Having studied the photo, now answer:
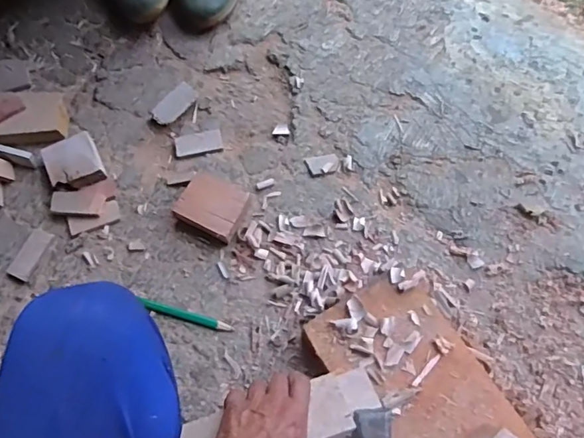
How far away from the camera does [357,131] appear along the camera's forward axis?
76.3 centimetres

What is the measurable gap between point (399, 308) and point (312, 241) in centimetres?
15.7

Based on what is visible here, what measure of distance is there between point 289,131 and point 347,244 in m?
0.21

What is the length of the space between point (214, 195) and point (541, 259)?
1.495ft

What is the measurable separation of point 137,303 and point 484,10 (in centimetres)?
73.3

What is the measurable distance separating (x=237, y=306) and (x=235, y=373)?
0.281 feet

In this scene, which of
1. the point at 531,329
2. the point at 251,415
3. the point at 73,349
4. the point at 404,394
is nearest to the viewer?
the point at 73,349

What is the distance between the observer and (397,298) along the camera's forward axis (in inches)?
24.19

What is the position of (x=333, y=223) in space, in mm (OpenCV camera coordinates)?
(59, 6, 710)

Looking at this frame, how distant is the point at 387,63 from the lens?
794 millimetres

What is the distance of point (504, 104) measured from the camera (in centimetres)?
75.8

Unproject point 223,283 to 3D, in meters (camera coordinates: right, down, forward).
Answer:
(-0.094, 0.089, 0.687)

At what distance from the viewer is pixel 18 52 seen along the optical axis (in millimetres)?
827

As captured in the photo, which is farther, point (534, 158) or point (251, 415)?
point (534, 158)

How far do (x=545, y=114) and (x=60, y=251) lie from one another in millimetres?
737

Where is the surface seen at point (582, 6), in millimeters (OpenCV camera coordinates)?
(543, -398, 939)

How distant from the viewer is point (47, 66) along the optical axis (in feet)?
2.69

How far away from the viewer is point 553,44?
31.47 inches

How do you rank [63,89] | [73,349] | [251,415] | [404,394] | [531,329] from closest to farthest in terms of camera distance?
[73,349] < [251,415] < [404,394] < [531,329] < [63,89]

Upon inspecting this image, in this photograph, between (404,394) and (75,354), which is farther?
(404,394)

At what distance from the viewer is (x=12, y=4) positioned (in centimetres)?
83.3

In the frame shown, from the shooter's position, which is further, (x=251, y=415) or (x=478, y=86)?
(x=478, y=86)

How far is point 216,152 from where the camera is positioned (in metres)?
0.78
